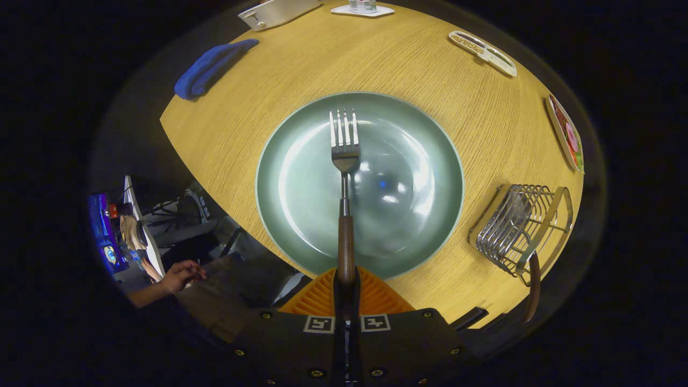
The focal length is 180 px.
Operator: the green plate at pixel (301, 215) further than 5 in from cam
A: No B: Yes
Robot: B
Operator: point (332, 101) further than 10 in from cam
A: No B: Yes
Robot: A
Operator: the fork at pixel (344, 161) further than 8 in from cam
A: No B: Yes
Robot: A
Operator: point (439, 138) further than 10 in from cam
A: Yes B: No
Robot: B
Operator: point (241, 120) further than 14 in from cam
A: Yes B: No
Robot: B
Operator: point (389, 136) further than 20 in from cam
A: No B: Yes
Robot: A
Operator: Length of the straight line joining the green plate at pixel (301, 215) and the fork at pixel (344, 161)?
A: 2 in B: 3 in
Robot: B
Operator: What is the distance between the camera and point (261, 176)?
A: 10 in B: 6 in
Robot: B
